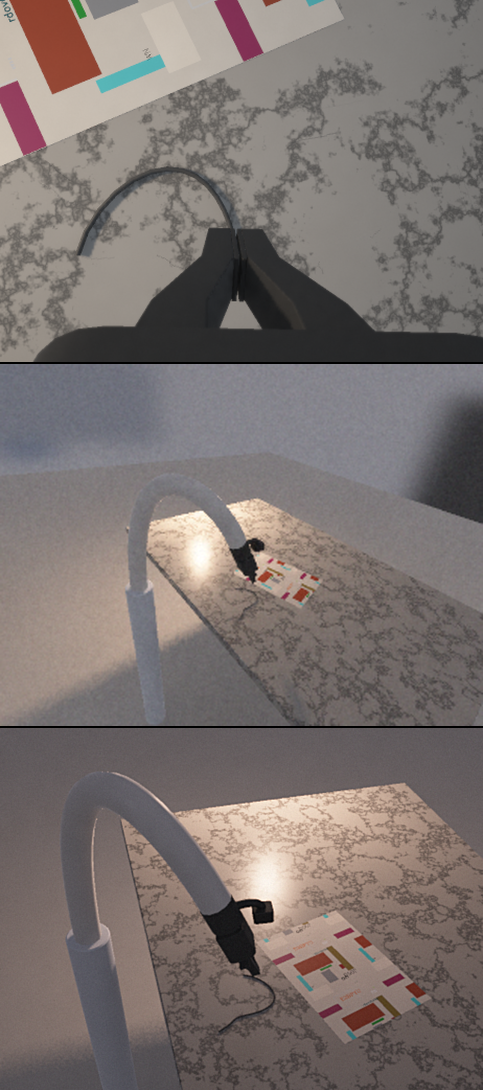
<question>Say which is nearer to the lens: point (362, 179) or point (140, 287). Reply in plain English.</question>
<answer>Point (140, 287) is nearer.</answer>
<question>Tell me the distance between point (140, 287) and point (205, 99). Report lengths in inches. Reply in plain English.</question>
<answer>They're about 5.1 inches apart.</answer>
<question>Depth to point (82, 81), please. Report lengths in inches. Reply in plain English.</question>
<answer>7.9 inches from the camera.</answer>
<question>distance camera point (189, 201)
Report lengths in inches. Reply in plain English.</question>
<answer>Close to 8.0 inches.</answer>
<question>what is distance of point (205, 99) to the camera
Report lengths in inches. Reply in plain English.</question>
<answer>About 8.4 inches.</answer>
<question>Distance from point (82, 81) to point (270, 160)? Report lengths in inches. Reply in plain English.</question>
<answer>5.3 inches</answer>
